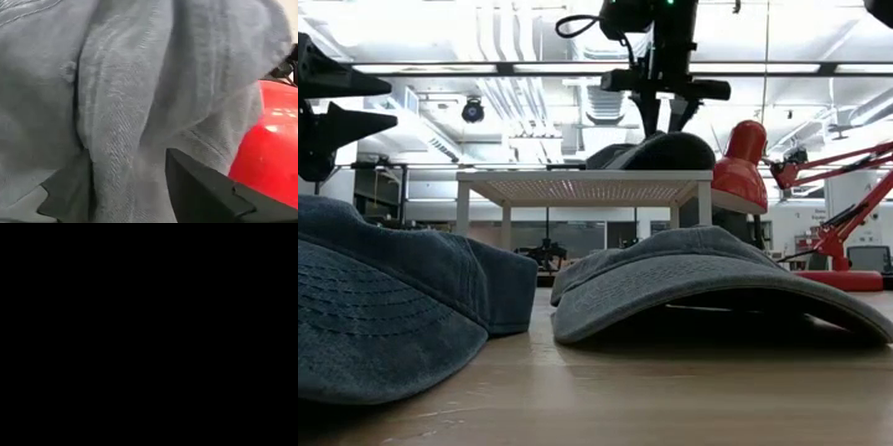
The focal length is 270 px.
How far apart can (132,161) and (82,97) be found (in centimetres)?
2.9

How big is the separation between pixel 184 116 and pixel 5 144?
74mm

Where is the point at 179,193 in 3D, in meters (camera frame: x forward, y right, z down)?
(0.093, 0.010, 0.028)

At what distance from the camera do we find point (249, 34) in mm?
110

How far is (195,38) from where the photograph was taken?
10.3cm

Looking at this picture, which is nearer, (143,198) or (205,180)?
(205,180)

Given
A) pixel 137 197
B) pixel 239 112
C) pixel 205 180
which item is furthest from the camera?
pixel 239 112

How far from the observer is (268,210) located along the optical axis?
0.213 ft

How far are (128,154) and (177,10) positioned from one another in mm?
56

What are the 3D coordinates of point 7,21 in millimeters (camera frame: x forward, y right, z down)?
(95, -53, -34)

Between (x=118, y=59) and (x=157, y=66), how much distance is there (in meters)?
0.01

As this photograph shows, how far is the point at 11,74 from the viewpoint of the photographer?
0.321ft

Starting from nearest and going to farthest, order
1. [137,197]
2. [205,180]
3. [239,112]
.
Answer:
1. [205,180]
2. [137,197]
3. [239,112]

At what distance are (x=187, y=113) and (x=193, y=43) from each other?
26mm

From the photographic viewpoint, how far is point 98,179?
90 millimetres

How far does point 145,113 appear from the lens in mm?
96

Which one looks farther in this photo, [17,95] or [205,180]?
[17,95]

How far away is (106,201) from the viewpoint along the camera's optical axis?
0.09 m

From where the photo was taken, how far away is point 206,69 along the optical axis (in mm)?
104

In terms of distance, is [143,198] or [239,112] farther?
[239,112]

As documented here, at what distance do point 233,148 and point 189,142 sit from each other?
0.074ft

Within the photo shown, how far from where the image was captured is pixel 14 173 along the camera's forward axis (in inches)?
4.19

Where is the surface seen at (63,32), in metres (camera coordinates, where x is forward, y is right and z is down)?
(0.100, -0.032, -0.030)
